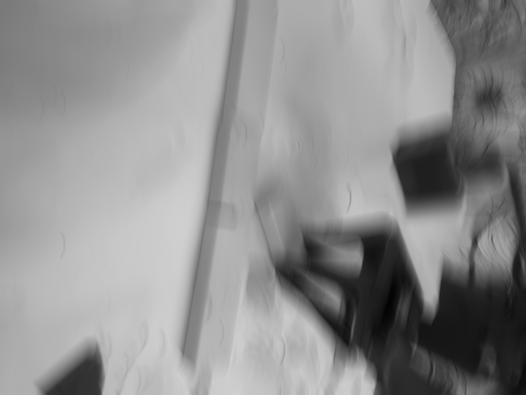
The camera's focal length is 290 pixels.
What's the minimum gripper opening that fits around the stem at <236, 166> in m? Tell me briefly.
The real width of the stem at <236, 166> is roughly 0.032 m.

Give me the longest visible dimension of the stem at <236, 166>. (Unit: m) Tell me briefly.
The object referred to as the stem at <236, 166> is roughly 0.058 m long.

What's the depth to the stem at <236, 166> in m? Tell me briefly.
The range from the camera to the stem at <236, 166> is 0.189 m.

